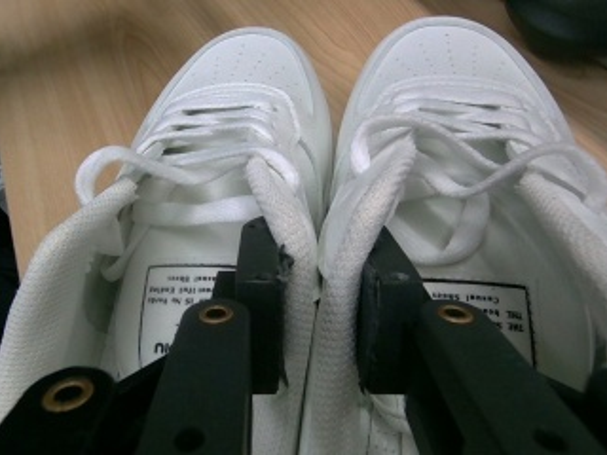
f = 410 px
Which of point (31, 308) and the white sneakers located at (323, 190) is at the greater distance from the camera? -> white sneakers located at (323, 190)
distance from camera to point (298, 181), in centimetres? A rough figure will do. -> 13
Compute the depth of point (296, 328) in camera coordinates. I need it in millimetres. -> 92
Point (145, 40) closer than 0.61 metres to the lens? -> Yes
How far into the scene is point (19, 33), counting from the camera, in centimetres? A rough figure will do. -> 36
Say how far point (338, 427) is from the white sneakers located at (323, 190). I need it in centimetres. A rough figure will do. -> 10
